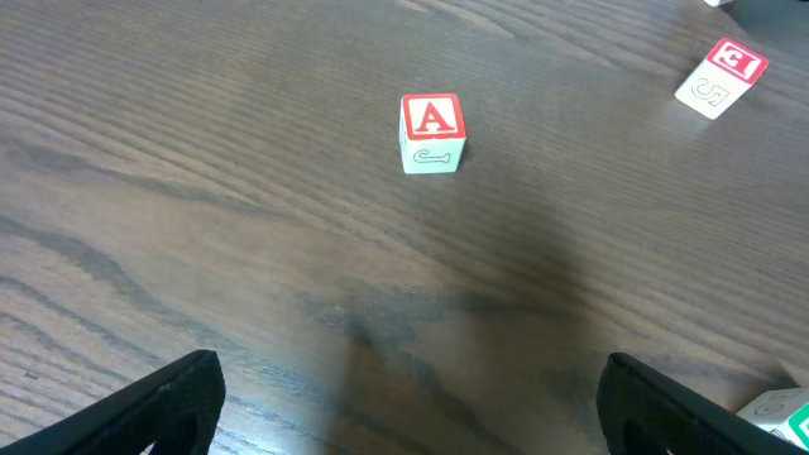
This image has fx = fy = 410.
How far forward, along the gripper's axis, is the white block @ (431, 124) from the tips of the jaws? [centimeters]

13.6

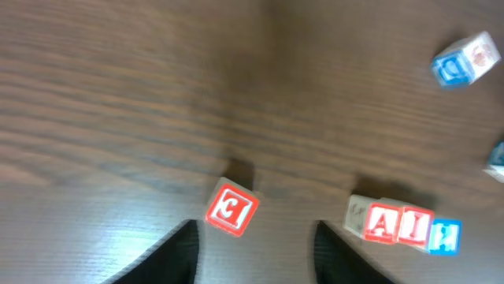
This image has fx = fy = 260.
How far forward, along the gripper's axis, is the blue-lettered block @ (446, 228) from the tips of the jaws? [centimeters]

9.1

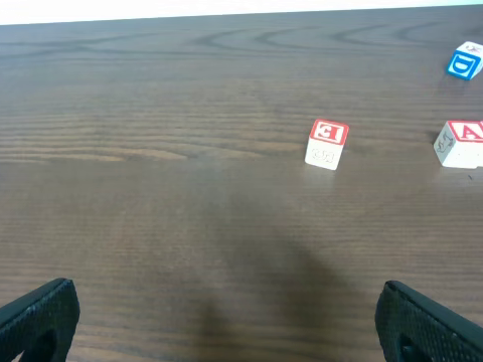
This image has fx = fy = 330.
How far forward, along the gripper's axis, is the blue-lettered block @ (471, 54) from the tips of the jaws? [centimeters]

32.9

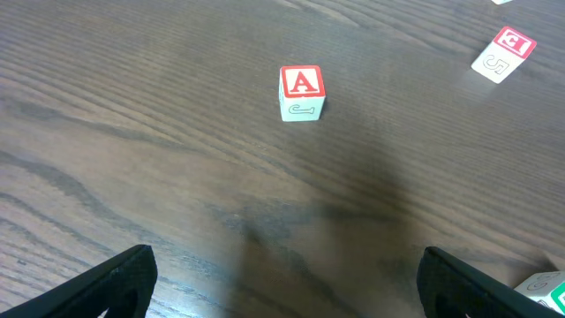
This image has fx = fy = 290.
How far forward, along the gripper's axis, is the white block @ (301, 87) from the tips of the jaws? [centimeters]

13.6

